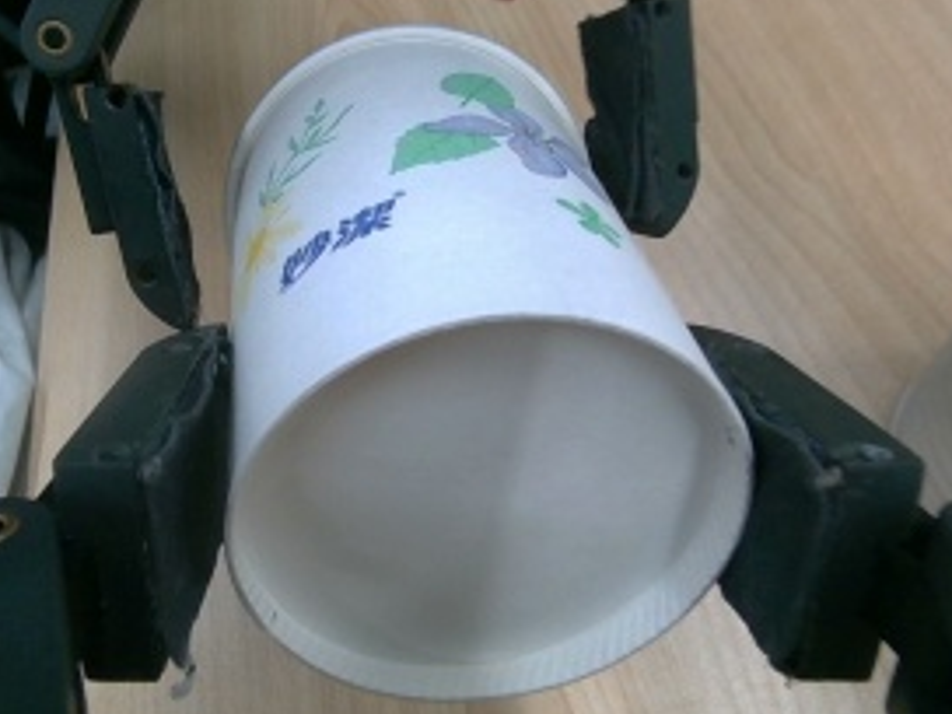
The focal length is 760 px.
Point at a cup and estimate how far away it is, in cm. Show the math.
Pixel: (488, 495)
Opposite edges: (237, 362), (706, 366)
Size in the image = sqrt((706 - 237)^2 + (366 - 362)^2) = 469 px
True size ≈ 4.5 cm
Depth = focal length * true size / size in the image = 760 * 4.5 / 469 = 7.3 cm
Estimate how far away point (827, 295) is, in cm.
21.6
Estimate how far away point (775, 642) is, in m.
0.074
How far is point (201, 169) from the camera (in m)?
0.288
